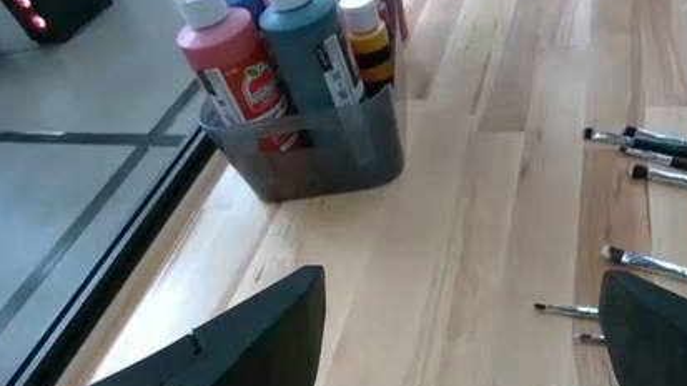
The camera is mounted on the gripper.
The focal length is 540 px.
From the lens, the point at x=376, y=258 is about 14 inches away.
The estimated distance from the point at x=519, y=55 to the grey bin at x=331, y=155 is 9 inches.
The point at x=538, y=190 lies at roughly 14 inches from the camera.
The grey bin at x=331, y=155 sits 15 inches from the camera.
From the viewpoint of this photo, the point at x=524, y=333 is 12 inches away.
